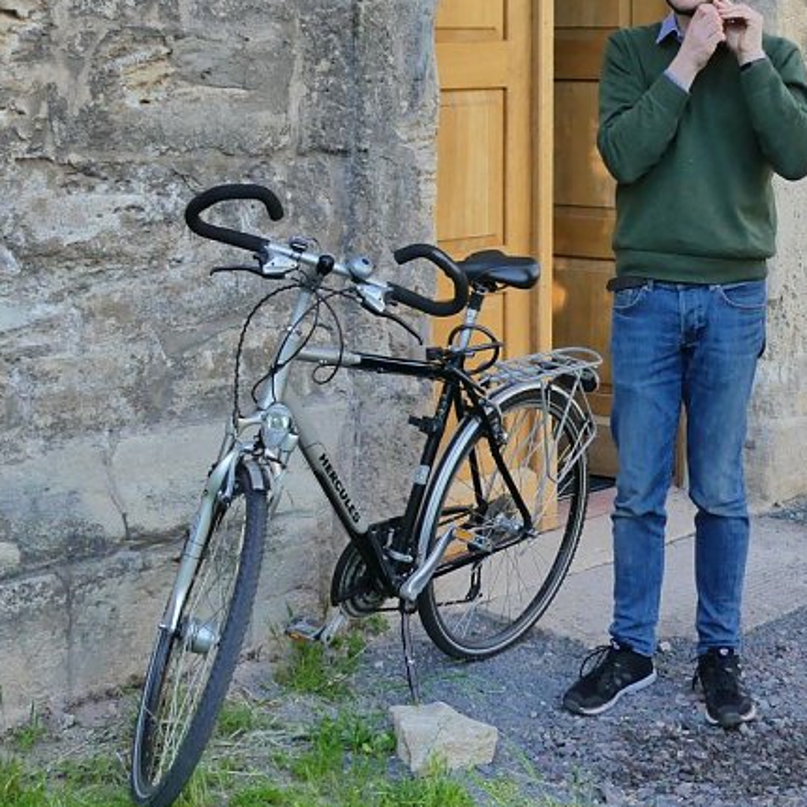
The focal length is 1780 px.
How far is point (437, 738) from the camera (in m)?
3.740
